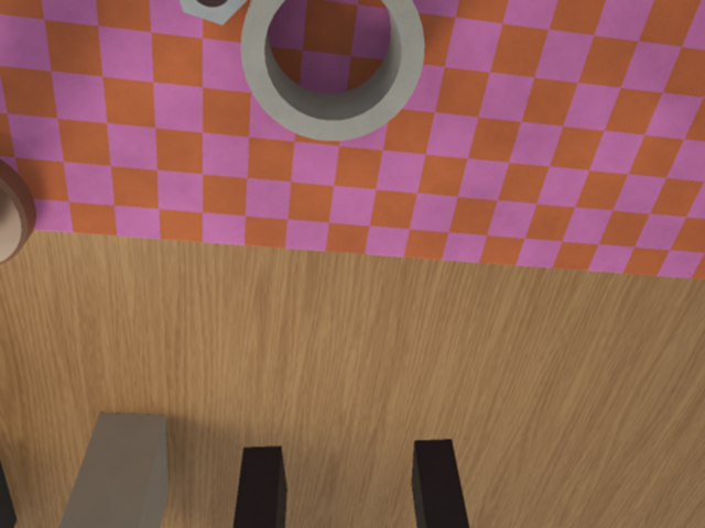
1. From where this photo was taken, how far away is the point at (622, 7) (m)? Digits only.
0.38
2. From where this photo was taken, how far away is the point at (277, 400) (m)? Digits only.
1.69
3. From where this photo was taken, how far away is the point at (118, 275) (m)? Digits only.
1.42
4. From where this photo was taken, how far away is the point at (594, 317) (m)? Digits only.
1.60
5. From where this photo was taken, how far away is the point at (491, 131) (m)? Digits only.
0.42
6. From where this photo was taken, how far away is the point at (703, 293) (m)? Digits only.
1.58
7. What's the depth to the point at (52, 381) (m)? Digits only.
1.59
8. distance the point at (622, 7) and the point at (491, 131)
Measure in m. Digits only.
0.11
